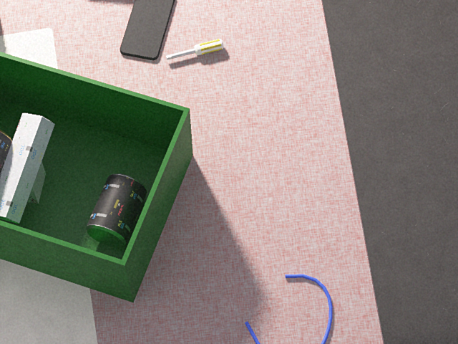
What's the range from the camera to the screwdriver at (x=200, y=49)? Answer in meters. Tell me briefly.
Roughly 2.10 m.

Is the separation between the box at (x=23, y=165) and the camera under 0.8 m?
Nope.

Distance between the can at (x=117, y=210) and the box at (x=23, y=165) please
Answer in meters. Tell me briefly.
Close to 0.18 m.

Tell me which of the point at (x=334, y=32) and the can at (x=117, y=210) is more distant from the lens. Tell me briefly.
The point at (x=334, y=32), by depth.

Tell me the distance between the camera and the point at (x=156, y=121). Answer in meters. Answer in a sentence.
I'd say 1.93 m.

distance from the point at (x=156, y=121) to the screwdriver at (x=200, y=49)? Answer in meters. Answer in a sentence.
I'd say 0.23 m.

